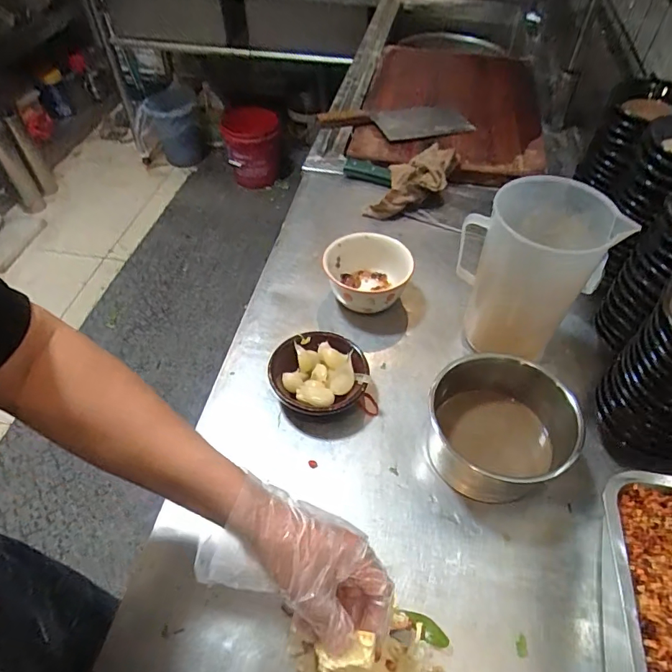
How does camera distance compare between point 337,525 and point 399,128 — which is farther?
point 399,128

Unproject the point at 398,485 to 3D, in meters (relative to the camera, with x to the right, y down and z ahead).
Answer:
(0.071, 0.171, 0.502)

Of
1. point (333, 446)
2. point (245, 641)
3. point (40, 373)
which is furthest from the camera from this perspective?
point (333, 446)

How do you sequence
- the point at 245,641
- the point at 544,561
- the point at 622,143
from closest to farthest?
the point at 245,641, the point at 544,561, the point at 622,143

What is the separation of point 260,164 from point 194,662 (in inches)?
82.69

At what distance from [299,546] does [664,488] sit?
0.330 metres

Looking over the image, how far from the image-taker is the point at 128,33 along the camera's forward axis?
207.2cm

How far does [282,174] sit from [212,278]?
0.689 meters

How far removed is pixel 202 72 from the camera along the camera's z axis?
2.226m

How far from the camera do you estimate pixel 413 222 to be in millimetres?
836

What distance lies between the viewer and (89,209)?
2.243 meters

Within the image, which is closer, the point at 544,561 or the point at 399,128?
the point at 544,561

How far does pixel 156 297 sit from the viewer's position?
6.042 feet

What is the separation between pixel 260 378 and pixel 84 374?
0.938 ft

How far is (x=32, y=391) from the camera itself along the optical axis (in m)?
0.323

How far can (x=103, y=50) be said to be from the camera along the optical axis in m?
2.228

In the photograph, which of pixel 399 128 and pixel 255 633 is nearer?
pixel 255 633

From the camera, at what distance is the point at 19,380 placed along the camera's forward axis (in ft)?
1.054

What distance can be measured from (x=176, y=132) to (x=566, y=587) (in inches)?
93.78

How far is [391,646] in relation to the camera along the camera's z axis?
373 millimetres

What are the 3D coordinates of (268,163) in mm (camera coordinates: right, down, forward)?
(-295, -752, 2162)

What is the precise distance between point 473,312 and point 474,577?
34.4cm

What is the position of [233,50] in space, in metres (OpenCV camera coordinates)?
(-0.379, -1.050, 1.862)
